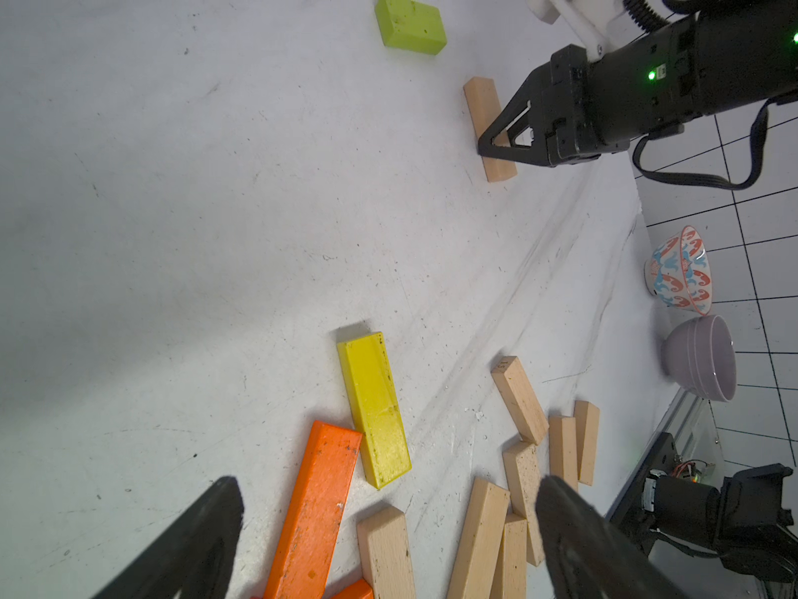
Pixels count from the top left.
lateral/vertical alignment correction for the orange block near (316, 506)
In millimeters, please. Answer in a sentence.
Aligning the claw with the orange block near (316, 506) in the end effector's frame takes 36 millimetres left and 93 millimetres down.

TCP to the lime-green block near (410, 21), side/vertical/depth components, in millimeters? Answer in a sentence.
The arm brings its fingertips to the lime-green block near (410, 21) by translating the gripper 23 millimetres right, 153 millimetres up and 271 millimetres forward.

What's the depth of the orange block near (316, 506) in this frame, in millimeters? Answer in a sentence.
Looking through the camera, the orange block near (316, 506) is about 188 millimetres away.

How far does the arm still need to advance before the fingertips are even with the yellow block near (363, 356), in millimeters? Answer in a sentence.
Ignoring sideways offset, the yellow block near (363, 356) is ahead of the fingertips along the gripper's axis by 114 millimetres.

What's the left-right separation from the fingertips to the yellow block near (363, 356), in millimeters? Answer in a sentence.
In the left-right direction, the yellow block near (363, 356) is displaced from the claw by 11 millimetres left.

